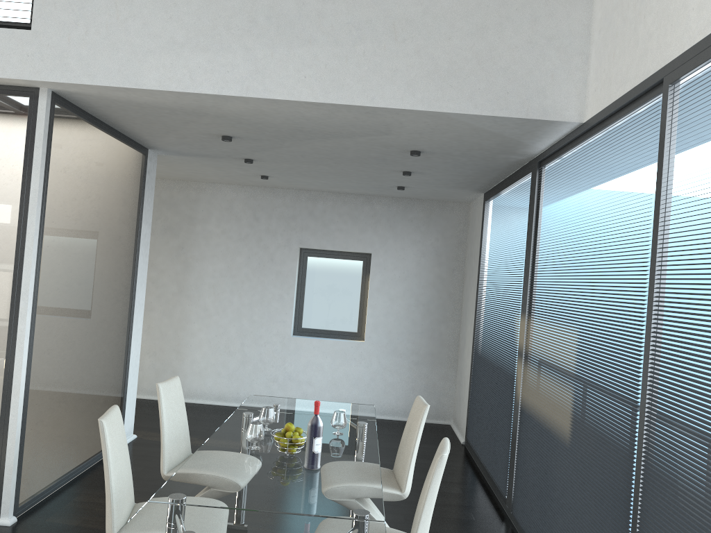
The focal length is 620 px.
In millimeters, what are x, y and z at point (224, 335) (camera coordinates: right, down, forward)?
(-1603, 846, 7539)

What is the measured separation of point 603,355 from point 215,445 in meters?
2.05

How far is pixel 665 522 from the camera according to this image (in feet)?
7.64

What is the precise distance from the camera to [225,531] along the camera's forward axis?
220 cm

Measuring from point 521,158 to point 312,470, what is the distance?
295cm

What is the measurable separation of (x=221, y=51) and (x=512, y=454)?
3.48 meters

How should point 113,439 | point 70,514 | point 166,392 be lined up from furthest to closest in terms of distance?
point 70,514 > point 166,392 > point 113,439

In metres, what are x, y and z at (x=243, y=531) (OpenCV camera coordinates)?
(-0.40, 0.95, 2.21)

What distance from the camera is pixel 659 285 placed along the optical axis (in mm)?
2547

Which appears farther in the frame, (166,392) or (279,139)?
(279,139)

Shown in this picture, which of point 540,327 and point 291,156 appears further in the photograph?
point 291,156

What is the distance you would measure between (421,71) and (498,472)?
3213mm

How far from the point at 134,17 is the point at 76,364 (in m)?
2.49

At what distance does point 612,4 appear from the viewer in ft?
10.9

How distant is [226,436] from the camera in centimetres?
345

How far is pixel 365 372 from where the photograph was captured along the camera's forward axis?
7506 mm

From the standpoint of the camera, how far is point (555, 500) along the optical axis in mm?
3590

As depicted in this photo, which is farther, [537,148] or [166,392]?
[537,148]

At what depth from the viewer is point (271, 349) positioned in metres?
7.53

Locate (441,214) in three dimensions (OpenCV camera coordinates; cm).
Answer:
(106, -64, 754)

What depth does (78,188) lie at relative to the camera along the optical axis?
14.3 feet

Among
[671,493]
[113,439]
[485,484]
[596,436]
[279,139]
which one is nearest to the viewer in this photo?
[671,493]

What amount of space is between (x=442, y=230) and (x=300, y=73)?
417 cm
